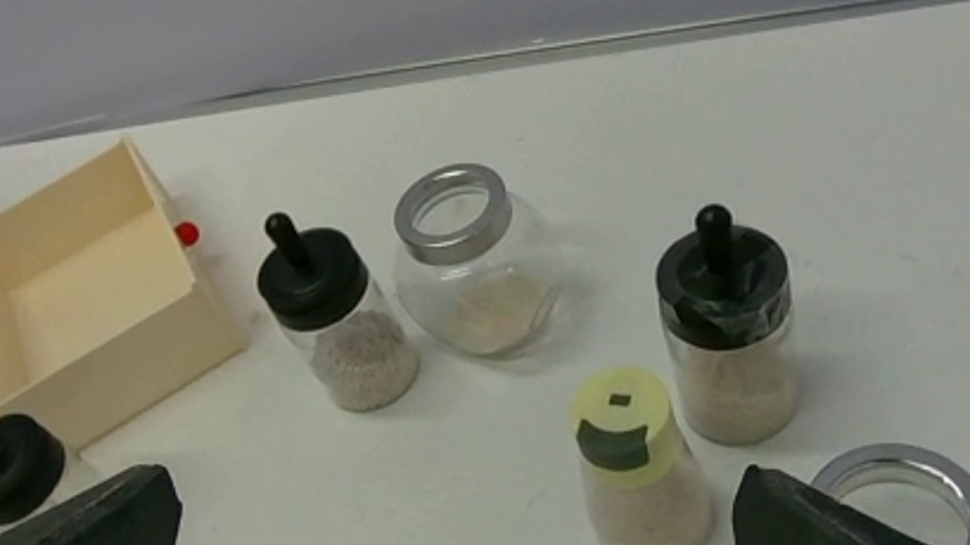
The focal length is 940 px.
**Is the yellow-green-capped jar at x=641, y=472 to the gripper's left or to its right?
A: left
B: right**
B

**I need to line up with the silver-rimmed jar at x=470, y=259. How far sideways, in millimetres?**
10 mm to the right

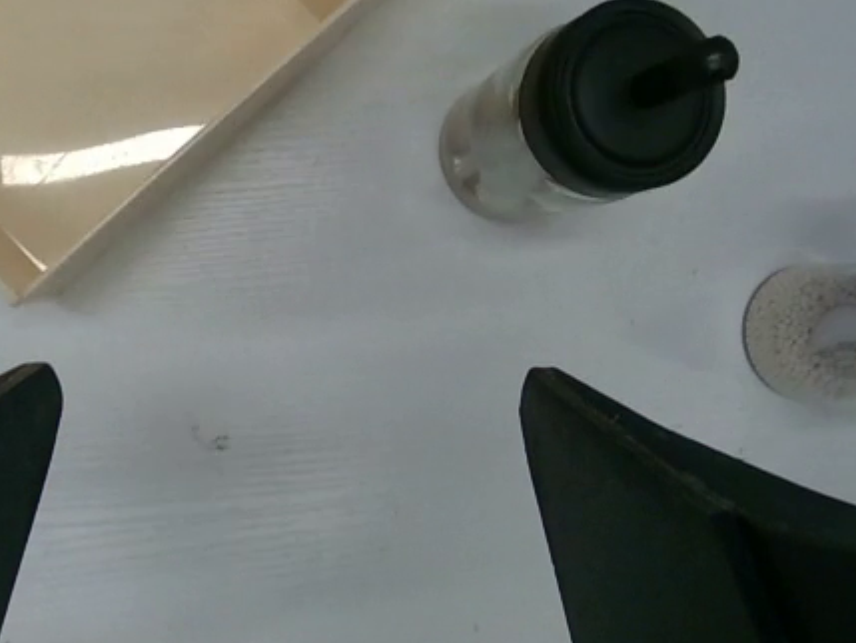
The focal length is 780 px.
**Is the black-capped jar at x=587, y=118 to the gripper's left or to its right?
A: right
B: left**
A

